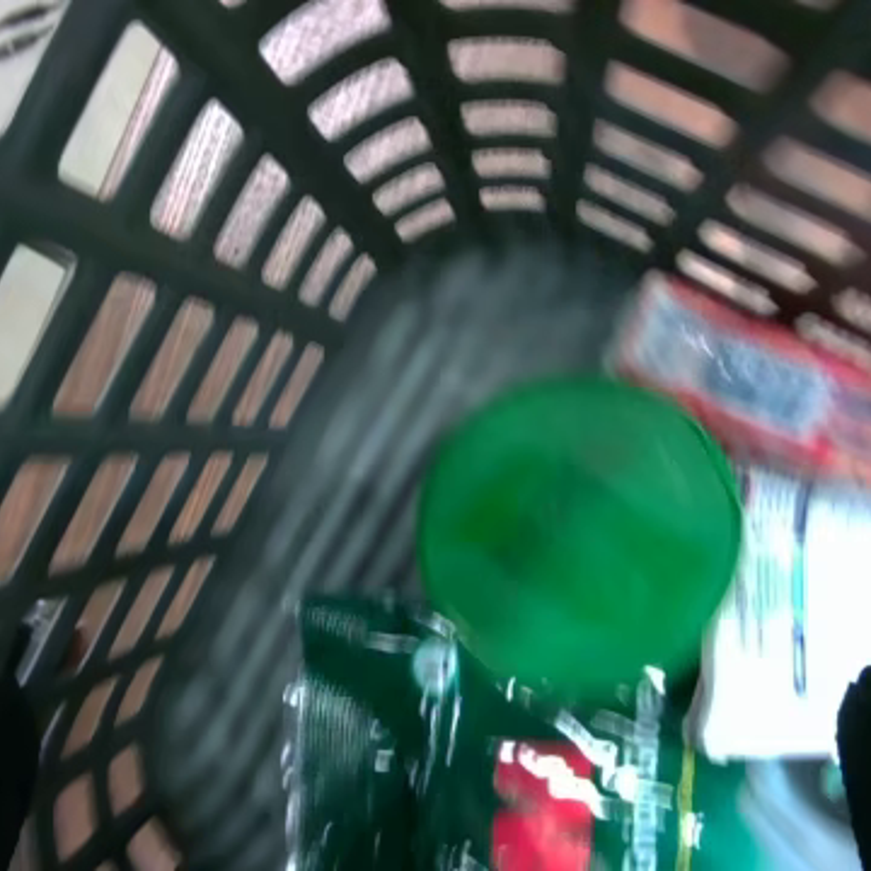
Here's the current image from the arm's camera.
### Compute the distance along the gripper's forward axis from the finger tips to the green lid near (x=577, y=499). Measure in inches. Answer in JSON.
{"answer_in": 2.5}

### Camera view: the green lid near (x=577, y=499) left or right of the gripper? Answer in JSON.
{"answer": "right"}

